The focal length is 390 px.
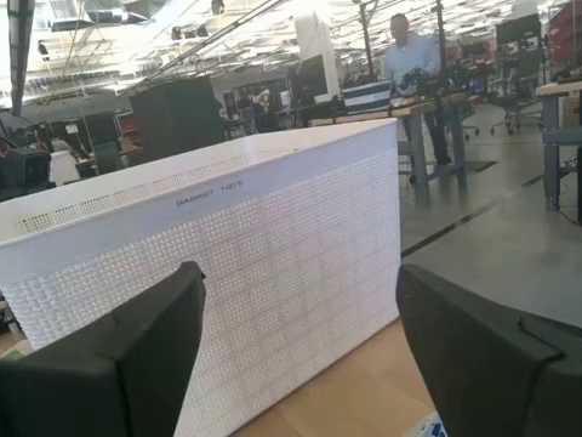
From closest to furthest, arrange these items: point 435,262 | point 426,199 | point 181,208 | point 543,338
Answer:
point 543,338, point 181,208, point 435,262, point 426,199

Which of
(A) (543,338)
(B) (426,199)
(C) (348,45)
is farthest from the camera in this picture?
(C) (348,45)

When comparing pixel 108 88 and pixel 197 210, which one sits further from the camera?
pixel 108 88

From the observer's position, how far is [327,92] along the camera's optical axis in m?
4.886

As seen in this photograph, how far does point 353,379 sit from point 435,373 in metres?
0.302

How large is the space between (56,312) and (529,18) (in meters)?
4.981

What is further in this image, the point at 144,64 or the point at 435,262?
the point at 144,64

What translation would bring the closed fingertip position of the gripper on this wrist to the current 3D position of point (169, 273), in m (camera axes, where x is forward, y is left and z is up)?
(0.165, 0.092, -0.021)

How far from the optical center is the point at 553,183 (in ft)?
10.426

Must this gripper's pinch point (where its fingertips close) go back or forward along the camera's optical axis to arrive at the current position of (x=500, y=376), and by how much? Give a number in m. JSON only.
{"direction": "back", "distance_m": 0.040}

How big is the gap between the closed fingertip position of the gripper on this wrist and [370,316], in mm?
321

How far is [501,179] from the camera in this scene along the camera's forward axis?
3966 mm

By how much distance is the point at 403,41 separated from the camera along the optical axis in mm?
4342

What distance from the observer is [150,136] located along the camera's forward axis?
4.317m

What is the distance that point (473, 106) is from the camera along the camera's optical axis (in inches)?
178.39

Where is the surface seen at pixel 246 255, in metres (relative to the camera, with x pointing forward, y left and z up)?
(0.308, 0.035, -0.029)

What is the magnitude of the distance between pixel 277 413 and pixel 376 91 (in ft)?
13.013

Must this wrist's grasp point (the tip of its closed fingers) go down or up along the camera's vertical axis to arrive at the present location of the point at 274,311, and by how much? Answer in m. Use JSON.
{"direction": "down", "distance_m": 0.061}

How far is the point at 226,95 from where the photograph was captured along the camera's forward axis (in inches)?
194.82

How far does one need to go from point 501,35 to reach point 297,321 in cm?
497.7

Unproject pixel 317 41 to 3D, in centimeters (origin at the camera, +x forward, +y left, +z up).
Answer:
(478.4, -30.9, 214.9)

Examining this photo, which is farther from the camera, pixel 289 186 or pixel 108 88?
pixel 108 88

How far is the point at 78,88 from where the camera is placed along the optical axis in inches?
182.10

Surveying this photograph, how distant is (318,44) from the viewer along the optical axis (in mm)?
4790

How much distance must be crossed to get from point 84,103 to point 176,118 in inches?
54.25

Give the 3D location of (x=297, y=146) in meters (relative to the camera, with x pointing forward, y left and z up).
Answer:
(0.554, -0.008, 0.102)

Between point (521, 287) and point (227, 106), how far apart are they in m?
3.917
